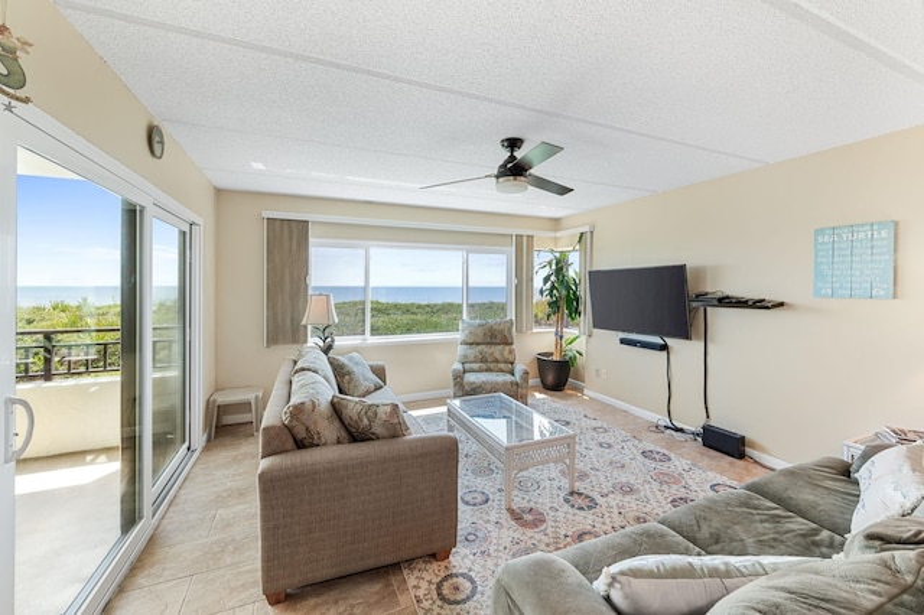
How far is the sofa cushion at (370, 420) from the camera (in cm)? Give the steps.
Endpoints: (336, 415), (408, 425)
True size ~ 37.3 cm
Size in the image = sqrt((408 - 336)**2 + (425 - 415)**2) = 73 px
Focal length ~ 370 px
Depth = focal length * true size / size in the image = 370 * 37.3 / 73 = 189.1 cm
